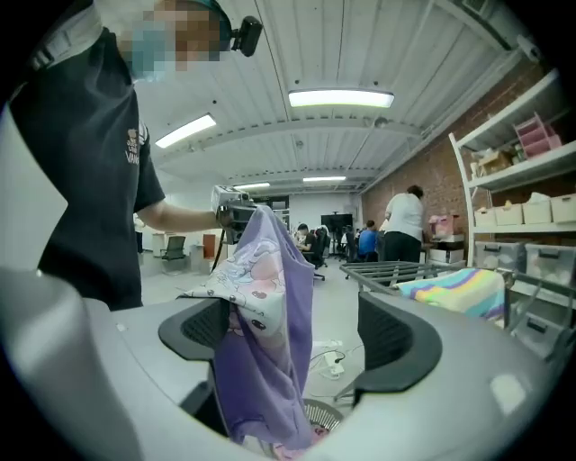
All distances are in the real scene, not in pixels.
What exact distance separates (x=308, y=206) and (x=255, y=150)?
2.802 meters

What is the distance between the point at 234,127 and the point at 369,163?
3.412m

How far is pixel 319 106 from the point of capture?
62.92 inches

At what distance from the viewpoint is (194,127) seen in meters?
1.364

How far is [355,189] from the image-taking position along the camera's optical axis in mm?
4652

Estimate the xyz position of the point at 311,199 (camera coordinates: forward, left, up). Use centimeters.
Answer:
(495.0, -81.4, 100.1)

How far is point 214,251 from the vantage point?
3.242m

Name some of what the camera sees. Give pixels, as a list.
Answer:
- garment (265,359)
- laundry basket (319,420)

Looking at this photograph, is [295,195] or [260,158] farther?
[295,195]

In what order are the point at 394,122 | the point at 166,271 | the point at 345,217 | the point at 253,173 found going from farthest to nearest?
the point at 345,217 → the point at 253,173 → the point at 166,271 → the point at 394,122

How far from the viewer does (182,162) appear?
2729 millimetres

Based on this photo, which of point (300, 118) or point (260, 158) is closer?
point (300, 118)

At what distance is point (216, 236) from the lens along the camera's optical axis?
11.036 ft

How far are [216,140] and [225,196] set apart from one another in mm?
2658

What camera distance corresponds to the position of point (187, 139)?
78.41 inches

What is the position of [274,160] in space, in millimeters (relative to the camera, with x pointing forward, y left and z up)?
(3256, 403, 1674)

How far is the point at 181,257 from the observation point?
3020 millimetres

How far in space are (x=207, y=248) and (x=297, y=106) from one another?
144.42 inches
